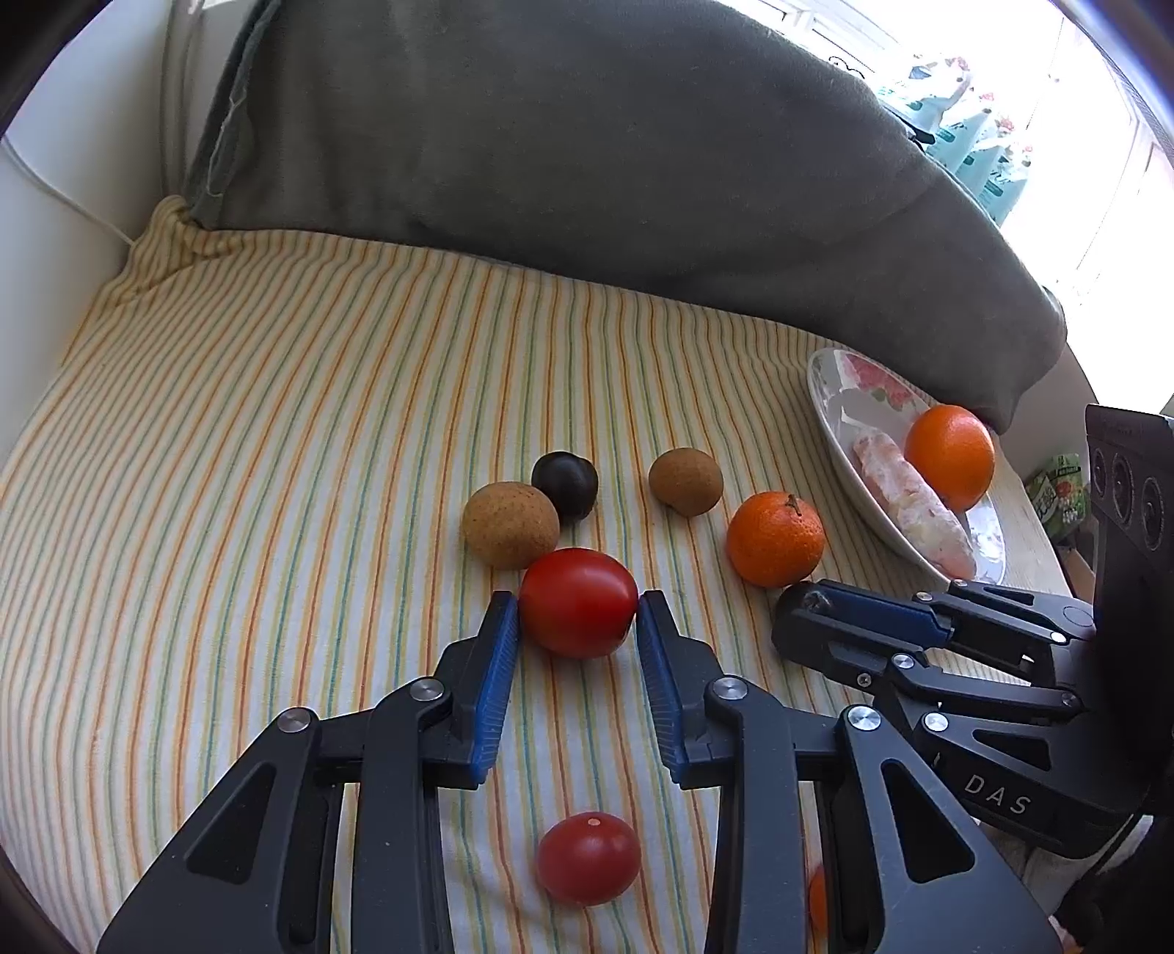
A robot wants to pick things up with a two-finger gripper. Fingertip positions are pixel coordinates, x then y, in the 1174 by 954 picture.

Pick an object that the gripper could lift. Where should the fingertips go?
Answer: [[612, 508], [737, 478]]

